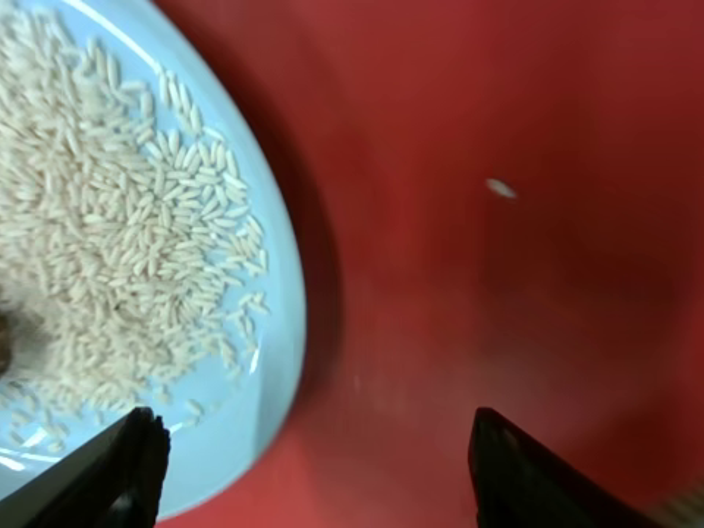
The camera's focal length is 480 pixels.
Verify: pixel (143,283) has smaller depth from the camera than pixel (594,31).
nope
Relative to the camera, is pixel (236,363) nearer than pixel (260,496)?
yep
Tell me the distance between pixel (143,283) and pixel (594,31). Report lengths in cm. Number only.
13.2
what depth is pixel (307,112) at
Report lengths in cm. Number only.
12.0
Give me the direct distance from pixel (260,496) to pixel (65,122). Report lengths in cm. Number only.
14.9
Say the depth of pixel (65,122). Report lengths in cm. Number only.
11.3
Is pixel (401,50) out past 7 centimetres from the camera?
yep
